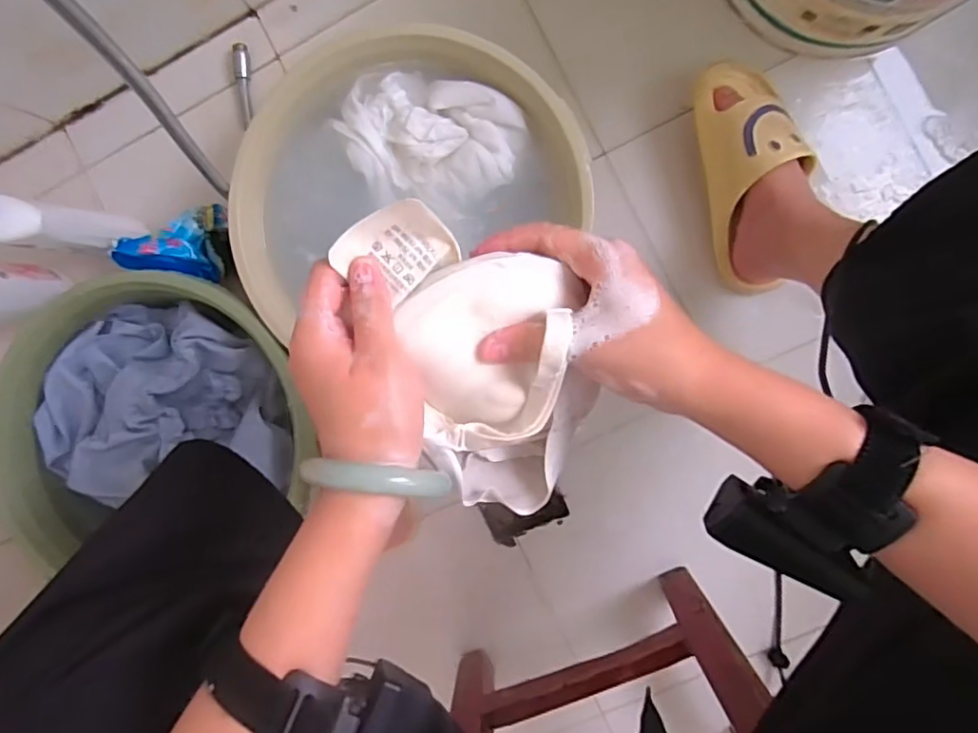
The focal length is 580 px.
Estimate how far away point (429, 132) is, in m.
0.589
